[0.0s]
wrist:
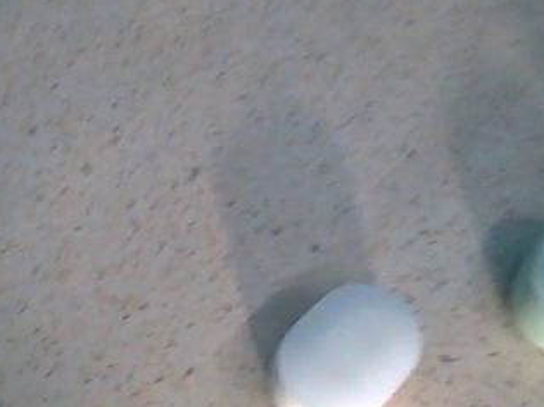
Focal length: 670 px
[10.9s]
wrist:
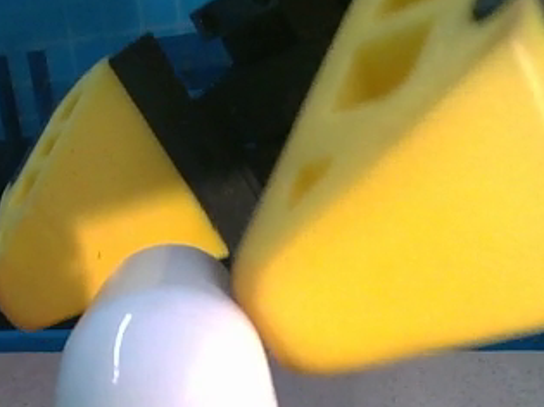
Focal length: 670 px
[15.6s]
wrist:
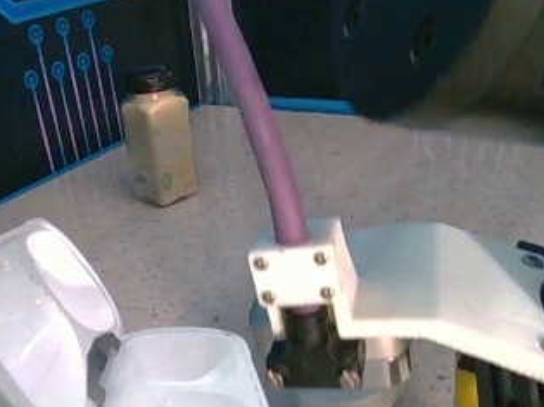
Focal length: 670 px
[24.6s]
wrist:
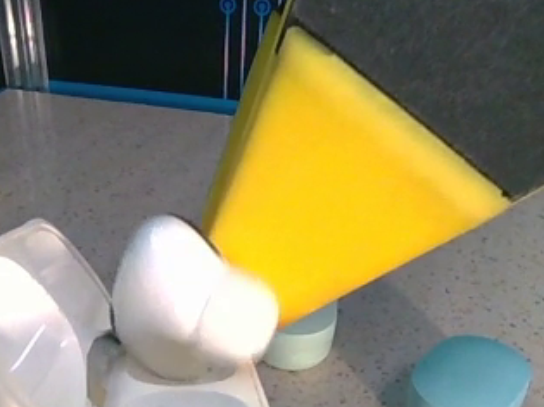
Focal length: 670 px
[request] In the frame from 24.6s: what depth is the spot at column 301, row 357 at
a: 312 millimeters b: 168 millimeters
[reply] a
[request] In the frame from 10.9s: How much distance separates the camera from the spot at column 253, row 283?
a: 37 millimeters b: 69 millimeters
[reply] b
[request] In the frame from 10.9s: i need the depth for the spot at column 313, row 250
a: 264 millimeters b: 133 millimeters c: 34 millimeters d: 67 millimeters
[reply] d
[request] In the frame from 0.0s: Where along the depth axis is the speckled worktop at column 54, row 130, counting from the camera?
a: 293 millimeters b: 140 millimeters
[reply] a
